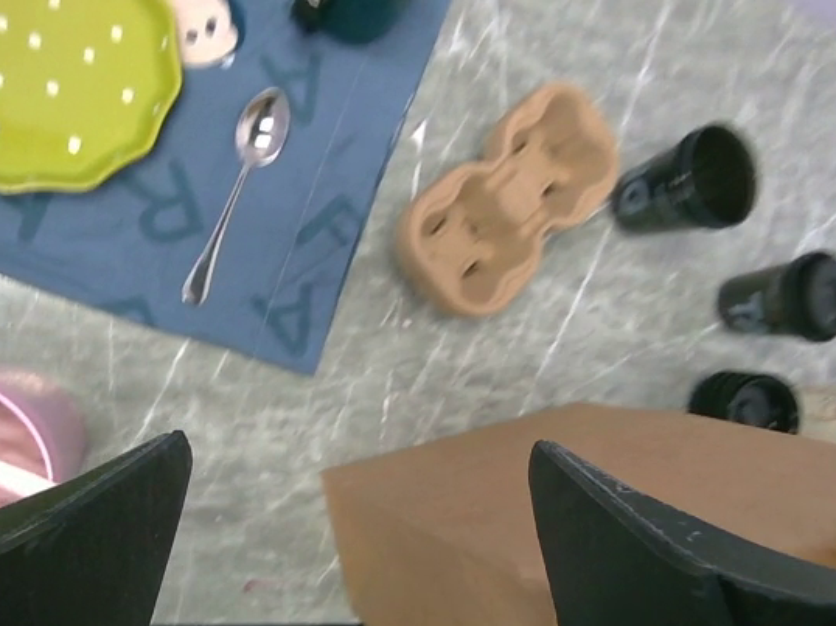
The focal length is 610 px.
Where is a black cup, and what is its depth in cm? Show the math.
Pixel: (651, 202)
Edge pixels: (682, 141), (686, 228)
Size in the image = √((686 − 682)² + (228 − 141)²) = 87 px
Physical size ≈ 7.2 cm
Depth = focal length × physical size / size in the image = 610 × 7.2 / 87 = 50.5 cm
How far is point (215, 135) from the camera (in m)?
0.45
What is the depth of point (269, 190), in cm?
46.9
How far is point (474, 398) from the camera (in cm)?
54.4
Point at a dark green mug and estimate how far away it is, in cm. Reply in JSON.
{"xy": [358, 22], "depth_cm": 46.3}
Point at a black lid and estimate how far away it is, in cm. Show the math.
Pixel: (824, 291)
Edge pixels: (822, 252), (822, 340)
Size in the image = 340 − 252 = 88 px
Physical size ≈ 8.3 cm
Depth = focal length × physical size / size in the image = 610 × 8.3 / 88 = 57.5 cm
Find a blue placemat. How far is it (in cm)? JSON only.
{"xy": [115, 249], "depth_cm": 42.8}
